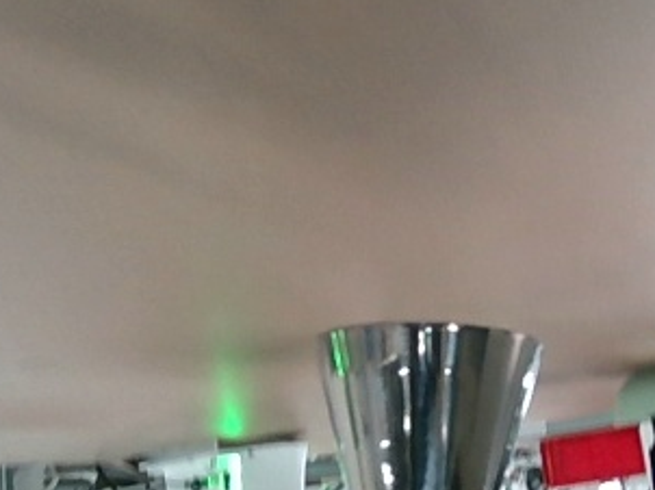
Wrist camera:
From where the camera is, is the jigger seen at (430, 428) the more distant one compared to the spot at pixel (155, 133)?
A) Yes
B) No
B
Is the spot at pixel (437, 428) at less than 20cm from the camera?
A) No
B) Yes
B
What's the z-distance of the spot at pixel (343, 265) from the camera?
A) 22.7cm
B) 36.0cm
B
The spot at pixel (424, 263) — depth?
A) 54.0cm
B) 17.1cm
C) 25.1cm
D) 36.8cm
D
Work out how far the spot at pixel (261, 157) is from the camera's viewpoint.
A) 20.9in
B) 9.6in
B
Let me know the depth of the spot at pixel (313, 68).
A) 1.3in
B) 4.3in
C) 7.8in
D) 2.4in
C
